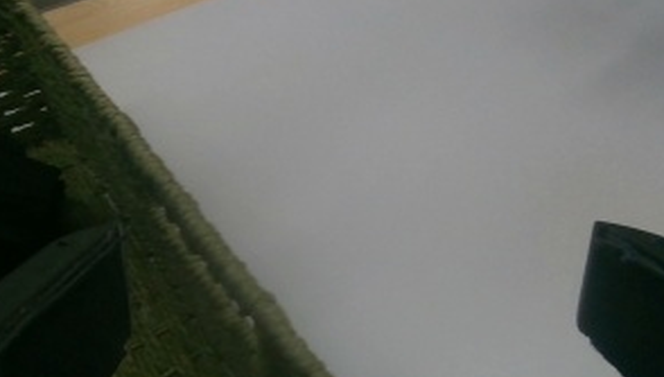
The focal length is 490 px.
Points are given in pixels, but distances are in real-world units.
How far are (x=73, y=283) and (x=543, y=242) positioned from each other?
28.6cm

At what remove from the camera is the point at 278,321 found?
5.04 inches

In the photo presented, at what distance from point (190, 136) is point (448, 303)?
0.196 metres

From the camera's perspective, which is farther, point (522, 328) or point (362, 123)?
point (362, 123)

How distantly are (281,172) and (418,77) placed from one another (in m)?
0.148

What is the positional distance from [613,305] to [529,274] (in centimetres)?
21.5

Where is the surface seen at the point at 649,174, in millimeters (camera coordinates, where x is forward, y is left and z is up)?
(350, -218, 9)

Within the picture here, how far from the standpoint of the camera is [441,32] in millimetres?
438

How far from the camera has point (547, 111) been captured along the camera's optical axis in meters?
0.383

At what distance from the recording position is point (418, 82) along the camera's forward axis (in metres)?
0.390

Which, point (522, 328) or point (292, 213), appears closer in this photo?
point (522, 328)

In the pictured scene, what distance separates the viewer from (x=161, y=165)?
0.157 meters

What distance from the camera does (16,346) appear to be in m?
0.058

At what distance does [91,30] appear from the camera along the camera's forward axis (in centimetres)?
42.1

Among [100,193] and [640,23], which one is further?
[640,23]

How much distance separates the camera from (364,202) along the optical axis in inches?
12.14

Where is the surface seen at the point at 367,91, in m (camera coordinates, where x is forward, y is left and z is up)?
(0.377, -0.026, 0.073)
